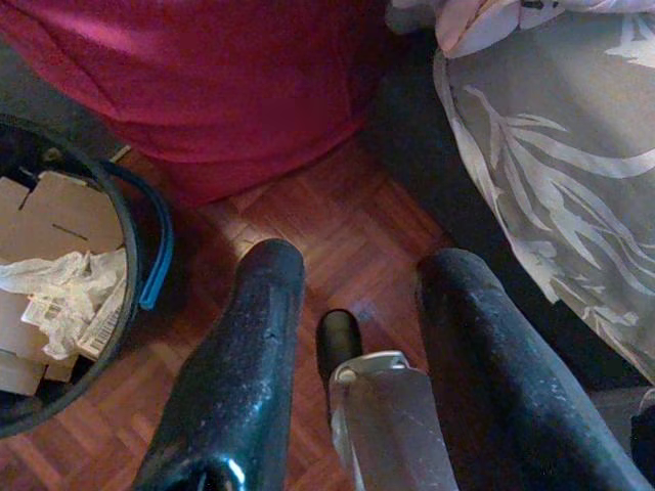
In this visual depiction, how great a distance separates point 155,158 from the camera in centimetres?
49.0

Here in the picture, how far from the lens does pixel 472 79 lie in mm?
365

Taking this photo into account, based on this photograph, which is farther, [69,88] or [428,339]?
[69,88]

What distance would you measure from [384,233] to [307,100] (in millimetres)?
259

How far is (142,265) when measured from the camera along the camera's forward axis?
387 mm

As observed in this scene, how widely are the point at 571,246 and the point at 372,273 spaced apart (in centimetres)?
31.6

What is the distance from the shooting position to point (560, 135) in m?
0.324

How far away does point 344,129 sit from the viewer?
0.629 metres

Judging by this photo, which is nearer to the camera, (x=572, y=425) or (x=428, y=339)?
(x=572, y=425)

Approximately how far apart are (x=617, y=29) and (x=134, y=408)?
0.724 metres

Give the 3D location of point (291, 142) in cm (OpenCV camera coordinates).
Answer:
(-5.1, -14.2, 57.5)

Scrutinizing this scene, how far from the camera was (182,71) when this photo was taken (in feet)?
1.171

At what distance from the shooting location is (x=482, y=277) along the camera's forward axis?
85 millimetres

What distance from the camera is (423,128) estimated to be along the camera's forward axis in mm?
466

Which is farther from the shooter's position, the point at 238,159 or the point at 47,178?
the point at 238,159

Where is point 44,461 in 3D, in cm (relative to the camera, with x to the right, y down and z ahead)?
(-42.7, 32.8, 62.5)

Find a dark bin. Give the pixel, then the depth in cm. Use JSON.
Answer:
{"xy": [71, 297], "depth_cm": 50.2}

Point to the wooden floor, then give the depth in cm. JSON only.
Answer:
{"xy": [307, 220], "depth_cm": 67.2}

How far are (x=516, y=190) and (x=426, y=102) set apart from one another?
13.4cm
